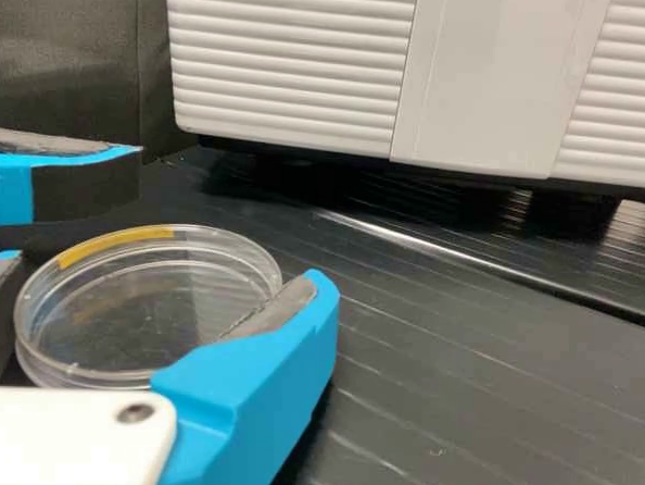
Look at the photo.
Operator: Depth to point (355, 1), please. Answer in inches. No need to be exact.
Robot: 9 inches
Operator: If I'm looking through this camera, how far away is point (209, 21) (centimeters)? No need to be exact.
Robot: 23 centimeters
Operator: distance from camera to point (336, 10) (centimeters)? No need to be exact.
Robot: 22 centimeters
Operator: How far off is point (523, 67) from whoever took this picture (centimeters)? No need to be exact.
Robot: 22 centimeters
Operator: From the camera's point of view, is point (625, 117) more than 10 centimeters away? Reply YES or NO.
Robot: YES
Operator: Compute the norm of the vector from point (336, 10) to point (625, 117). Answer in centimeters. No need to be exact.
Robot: 15 centimeters
